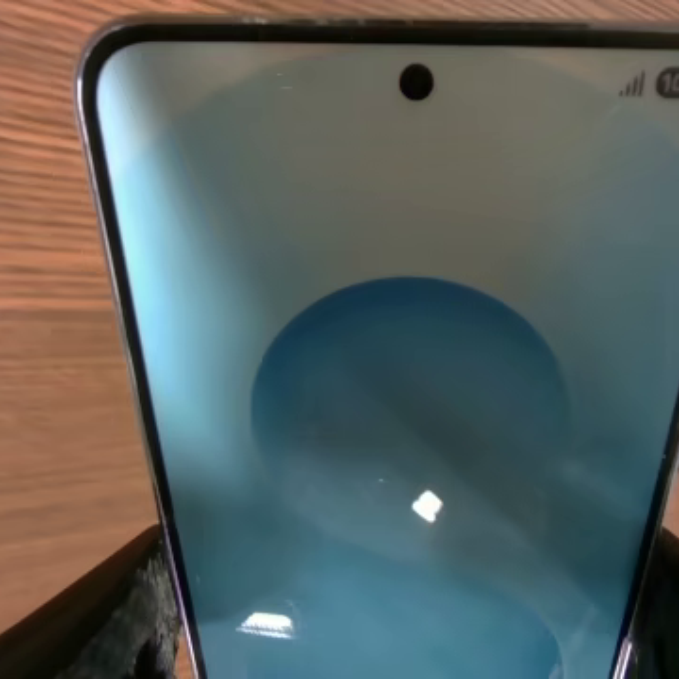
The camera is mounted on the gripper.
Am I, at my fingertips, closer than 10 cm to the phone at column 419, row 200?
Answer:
Yes
